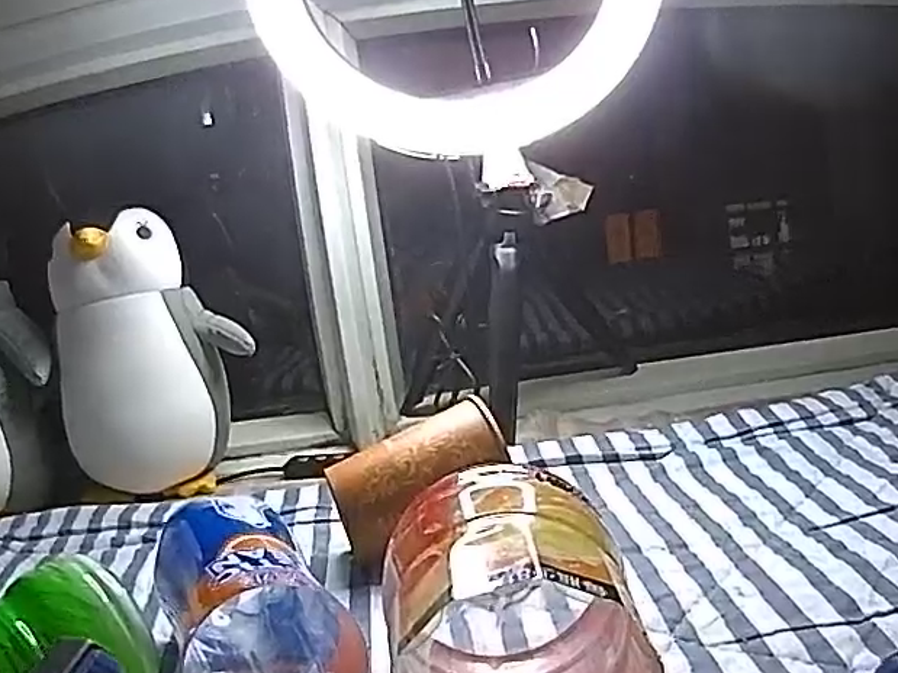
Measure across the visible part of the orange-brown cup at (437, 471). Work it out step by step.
Real size ≈ 8.7 cm
Edges: (342, 522), (502, 438)
Size in the image = √((502 - 342)² + (522 - 438)²) = 181 px
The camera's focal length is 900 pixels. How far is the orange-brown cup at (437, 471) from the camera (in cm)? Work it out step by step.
Distance = focal length · real size / size in the image = 900 · 8.7 / 181 = 43.3 cm
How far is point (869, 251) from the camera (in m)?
0.728
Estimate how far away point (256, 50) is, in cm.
62.4
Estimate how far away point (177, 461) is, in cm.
60.4
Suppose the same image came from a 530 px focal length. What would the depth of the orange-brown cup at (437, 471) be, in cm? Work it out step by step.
Distance = focal length · real size / size in the image = 530 · 8.7 / 181 = 25.5 cm
